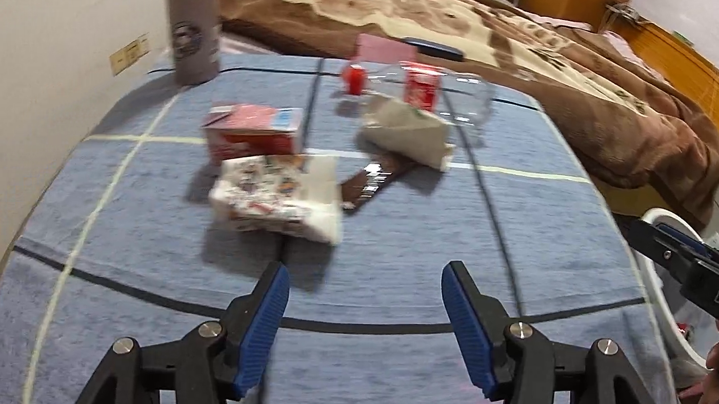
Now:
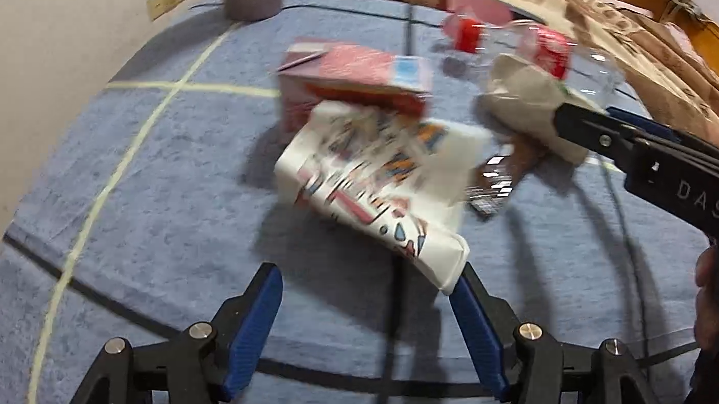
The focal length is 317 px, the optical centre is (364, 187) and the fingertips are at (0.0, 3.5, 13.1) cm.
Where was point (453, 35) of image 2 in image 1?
[347, 82]
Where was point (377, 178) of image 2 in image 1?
[275, 197]
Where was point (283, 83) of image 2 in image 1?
[208, 134]
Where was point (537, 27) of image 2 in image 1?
[411, 65]
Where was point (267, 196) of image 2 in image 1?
[204, 208]
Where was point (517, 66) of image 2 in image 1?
[384, 101]
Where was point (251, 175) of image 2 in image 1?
[193, 195]
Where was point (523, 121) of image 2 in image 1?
[388, 143]
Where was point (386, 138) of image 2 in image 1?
[275, 171]
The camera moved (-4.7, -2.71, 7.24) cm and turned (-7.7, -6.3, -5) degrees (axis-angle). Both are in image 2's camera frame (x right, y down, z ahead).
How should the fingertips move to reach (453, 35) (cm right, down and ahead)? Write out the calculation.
Match in image 1: (347, 82)
Lens distortion: too large to triangulate
Estimated depth ≈ 23.9 cm
Right of the camera ≈ 7.5 cm
Down from the camera ≈ -12.9 cm
Offset = (right, down, depth) - fingertips = (7.5, -12.9, 23.9) - (0.0, 3.5, 13.1) = (7.5, -16.4, 10.8) cm
If I closed now, would that point be between the fingertips? no
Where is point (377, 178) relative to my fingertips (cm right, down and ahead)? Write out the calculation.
Match in image 1: (275, 197)
Lens distortion: too large to triangulate
Estimated depth ≈ 12.3 cm
Right of the camera = (x - centre x) × depth / focal length = (377 - 364) × 12.3 / 317 = 0.5 cm
Down from the camera = (y - centre y) × depth / focal length = (178 - 187) × 12.3 / 317 = -0.3 cm
Offset = (right, down, depth) - fingertips = (0.5, -0.3, 12.3) - (0.0, 3.5, 13.1) = (0.5, -3.8, -0.8) cm
If I closed now, would that point be between the fingertips? no
